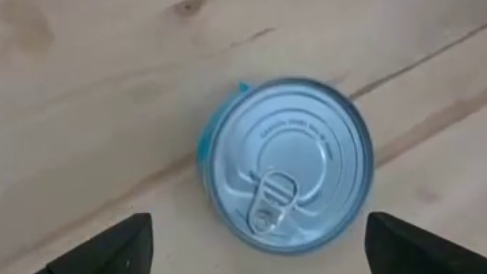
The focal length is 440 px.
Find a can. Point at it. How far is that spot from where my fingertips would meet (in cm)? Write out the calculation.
Where the fingertips would meet: at (264, 229), depth ≈ 11.0 cm
Can: at (286, 164), depth ≈ 21.2 cm
Ahead = object depth − fingertip depth = 21.2 − 11.0 = 10.2 cm
Right of the fingertips ≈ 2.0 cm
Down from the fingertips ≈ -1.3 cm
Total distance = √(ahead² + right² + down²) = √(10.2² + 2.0² + (-1.3)²) = 10.5 cm
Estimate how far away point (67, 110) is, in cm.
21.4
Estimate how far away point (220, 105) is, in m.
0.233
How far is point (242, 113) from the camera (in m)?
0.207
